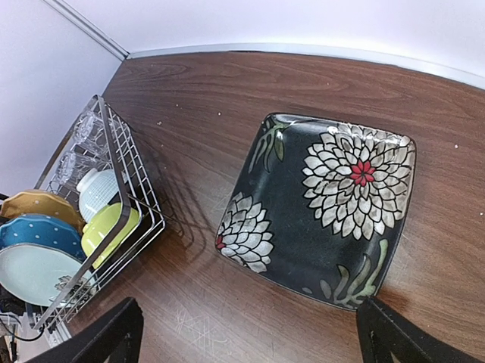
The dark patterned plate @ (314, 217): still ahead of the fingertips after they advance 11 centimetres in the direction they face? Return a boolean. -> True
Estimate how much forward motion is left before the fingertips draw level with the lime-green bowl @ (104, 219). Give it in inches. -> The lime-green bowl @ (104, 219): 7.5 inches.
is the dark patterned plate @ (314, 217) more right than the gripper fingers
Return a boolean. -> True
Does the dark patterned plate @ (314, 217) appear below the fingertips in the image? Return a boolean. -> False.
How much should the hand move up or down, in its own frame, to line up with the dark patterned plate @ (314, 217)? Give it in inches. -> You'd move 2.4 inches down.
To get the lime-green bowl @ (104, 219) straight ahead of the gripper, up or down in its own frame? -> It's down in the gripper's frame.
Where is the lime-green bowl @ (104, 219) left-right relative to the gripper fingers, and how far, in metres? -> Should be 0.187 metres to the left.
